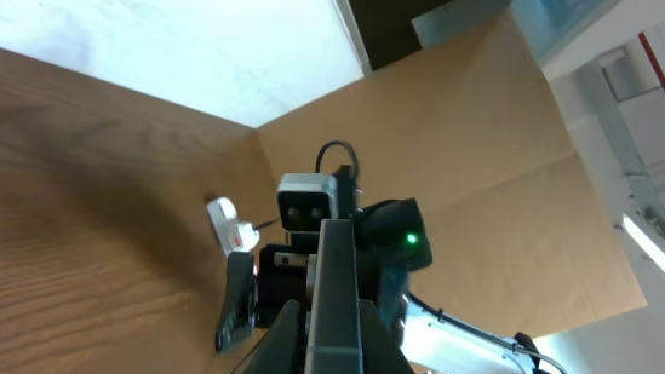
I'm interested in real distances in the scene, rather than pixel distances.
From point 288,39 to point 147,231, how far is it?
396mm

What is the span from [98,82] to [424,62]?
772 mm

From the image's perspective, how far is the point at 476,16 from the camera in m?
1.00

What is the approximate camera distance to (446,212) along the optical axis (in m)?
1.04

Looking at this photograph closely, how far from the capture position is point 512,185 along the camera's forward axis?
3.277ft

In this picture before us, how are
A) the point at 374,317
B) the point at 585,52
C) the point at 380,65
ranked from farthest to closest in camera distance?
the point at 585,52, the point at 380,65, the point at 374,317

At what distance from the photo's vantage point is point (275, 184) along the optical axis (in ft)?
3.83

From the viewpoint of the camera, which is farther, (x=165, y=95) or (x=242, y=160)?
(x=242, y=160)

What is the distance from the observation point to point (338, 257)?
0.10 metres

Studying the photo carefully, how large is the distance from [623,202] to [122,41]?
11.382 feet

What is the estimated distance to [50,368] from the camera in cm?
35.2

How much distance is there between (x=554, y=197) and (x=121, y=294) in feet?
3.14

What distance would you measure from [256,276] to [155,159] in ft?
1.32

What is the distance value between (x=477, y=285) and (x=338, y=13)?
75.2 centimetres

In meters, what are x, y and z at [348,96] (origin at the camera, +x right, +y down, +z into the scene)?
(0.044, -0.253, 1.095)

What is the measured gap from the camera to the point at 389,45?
1.03 m

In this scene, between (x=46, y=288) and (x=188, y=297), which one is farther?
(x=188, y=297)

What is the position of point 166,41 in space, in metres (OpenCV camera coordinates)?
(-0.235, -0.206, 0.551)

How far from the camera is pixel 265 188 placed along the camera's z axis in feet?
3.53

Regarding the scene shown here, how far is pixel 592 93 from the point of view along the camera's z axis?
9.624 ft

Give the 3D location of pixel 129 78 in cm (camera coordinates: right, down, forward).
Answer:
(-31.8, -17.0, 60.8)

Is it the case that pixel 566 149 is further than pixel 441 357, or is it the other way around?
pixel 566 149

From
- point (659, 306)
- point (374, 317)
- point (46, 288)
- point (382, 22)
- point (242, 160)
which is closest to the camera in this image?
point (374, 317)
